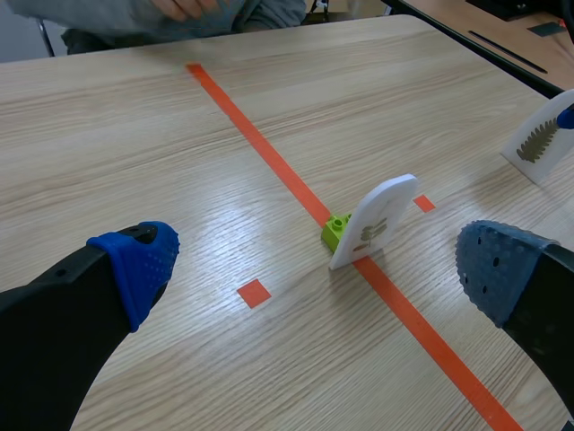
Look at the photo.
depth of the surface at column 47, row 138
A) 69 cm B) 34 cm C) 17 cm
B

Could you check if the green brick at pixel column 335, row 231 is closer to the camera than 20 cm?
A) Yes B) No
B

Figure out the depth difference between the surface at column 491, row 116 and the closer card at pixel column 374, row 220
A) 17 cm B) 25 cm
B

